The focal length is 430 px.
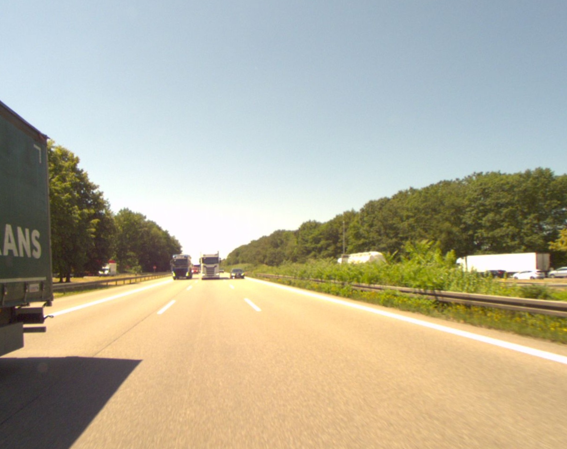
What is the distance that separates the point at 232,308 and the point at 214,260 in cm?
4059

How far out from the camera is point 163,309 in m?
16.6

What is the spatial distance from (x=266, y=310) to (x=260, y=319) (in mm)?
2530

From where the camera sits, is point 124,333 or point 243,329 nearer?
point 124,333

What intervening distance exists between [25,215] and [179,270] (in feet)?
183

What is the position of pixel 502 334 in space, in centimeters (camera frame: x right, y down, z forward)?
(468, 247, 1016)

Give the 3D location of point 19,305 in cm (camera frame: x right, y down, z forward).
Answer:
(-390, 117, 569)

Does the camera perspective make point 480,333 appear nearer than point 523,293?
Yes

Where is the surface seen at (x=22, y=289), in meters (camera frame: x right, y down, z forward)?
(-3.96, 0.96, 5.87)

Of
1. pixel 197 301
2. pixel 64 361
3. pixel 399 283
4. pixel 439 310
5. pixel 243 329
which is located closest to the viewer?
pixel 64 361

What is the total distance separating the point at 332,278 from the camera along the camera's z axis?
25.0 m

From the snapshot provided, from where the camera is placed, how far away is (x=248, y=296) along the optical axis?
76.0 feet

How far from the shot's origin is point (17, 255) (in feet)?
19.2

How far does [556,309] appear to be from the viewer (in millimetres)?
9169

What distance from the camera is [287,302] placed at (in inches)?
748

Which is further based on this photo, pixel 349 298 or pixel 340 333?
pixel 349 298

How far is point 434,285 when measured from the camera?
13651 millimetres

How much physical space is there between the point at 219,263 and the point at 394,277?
4550 centimetres

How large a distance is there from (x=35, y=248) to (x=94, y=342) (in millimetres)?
3477

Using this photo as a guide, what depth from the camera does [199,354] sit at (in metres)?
7.87

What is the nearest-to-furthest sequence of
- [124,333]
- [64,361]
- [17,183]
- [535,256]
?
[17,183]
[64,361]
[124,333]
[535,256]

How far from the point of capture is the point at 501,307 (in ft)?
35.7

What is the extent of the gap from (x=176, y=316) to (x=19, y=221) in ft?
29.2
